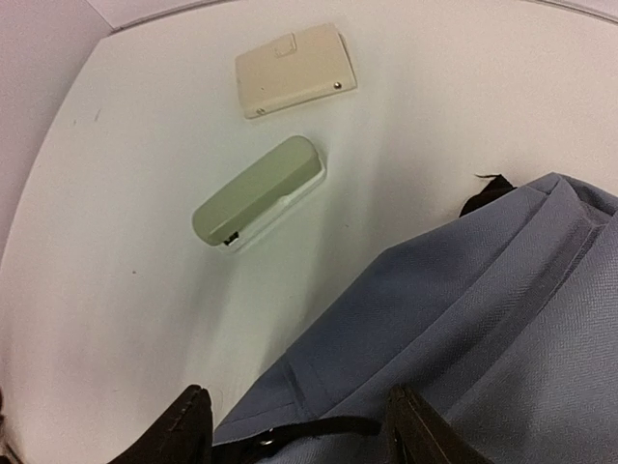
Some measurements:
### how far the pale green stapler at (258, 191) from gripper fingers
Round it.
Around 16 centimeters.

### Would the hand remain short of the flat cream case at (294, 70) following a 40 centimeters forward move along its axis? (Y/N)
N.

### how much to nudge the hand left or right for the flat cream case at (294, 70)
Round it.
1 centimeter to the left.

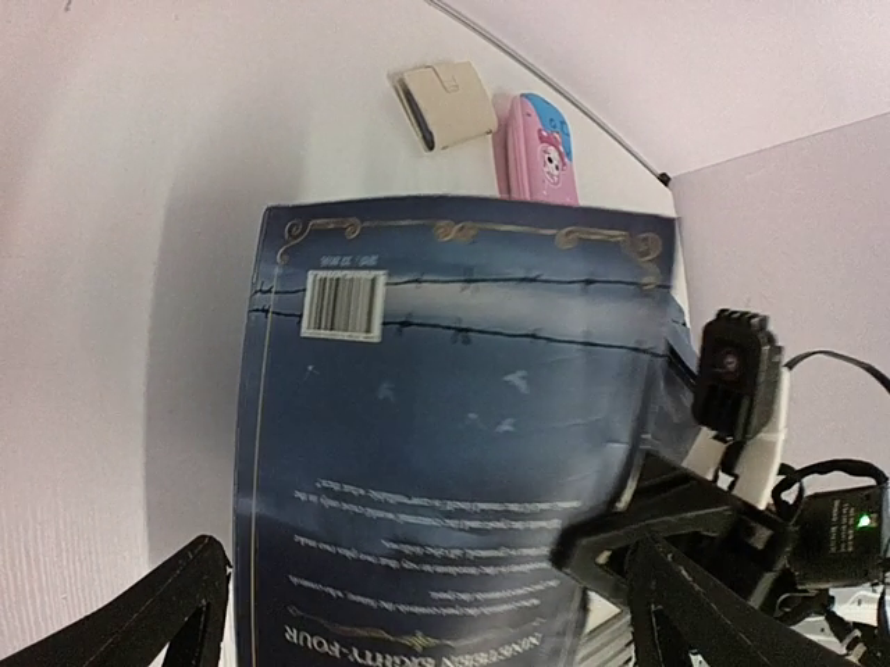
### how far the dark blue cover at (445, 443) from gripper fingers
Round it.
Around 4 centimeters.

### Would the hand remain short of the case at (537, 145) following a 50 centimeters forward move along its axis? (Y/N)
N.

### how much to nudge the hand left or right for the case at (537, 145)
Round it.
10 centimeters to the right.

